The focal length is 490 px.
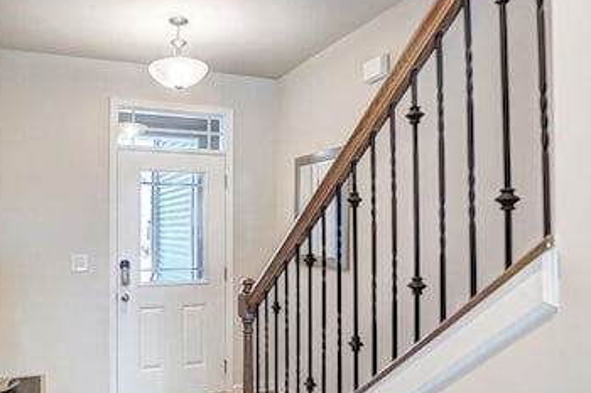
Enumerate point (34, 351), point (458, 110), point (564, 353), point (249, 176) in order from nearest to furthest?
point (564, 353) < point (458, 110) < point (34, 351) < point (249, 176)

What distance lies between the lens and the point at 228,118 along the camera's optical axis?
402 cm

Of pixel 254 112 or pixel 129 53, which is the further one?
pixel 254 112

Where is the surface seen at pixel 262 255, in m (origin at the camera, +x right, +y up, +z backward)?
(-0.30, -0.50, -4.11)

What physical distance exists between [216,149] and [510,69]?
226 cm

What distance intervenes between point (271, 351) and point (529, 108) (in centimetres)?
239

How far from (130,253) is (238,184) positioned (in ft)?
3.41

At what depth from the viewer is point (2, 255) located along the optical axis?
10.3 feet

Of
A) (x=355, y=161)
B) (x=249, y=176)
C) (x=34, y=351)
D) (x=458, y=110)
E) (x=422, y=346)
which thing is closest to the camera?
(x=422, y=346)

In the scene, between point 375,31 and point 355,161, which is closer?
point 355,161

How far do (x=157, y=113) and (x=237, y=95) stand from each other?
685 millimetres

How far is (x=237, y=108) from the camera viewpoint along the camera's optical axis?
4071 millimetres

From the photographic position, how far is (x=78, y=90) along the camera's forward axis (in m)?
3.49

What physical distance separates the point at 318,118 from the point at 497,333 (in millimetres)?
2765

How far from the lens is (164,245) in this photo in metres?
3.73

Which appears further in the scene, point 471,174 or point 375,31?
point 375,31

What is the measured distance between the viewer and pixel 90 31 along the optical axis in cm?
305

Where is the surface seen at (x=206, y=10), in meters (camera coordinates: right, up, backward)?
(-0.53, 1.08, -2.89)

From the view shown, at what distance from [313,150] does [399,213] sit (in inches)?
42.6

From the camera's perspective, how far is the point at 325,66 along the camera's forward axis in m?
3.65

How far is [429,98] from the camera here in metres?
2.78

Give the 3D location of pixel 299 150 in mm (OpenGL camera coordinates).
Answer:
(3, 345, -3882)

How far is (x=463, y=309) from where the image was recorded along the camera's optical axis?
1162 mm
